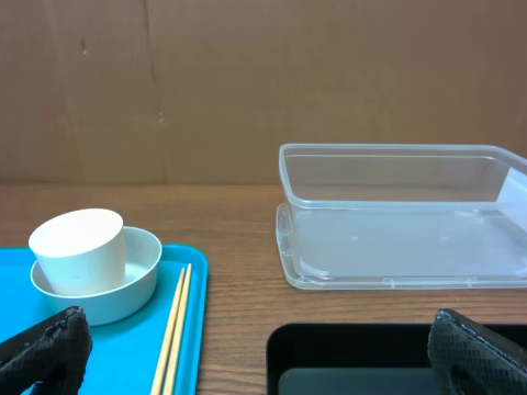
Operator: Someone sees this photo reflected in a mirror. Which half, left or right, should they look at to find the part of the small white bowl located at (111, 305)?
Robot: right
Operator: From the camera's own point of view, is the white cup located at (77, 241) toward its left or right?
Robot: left
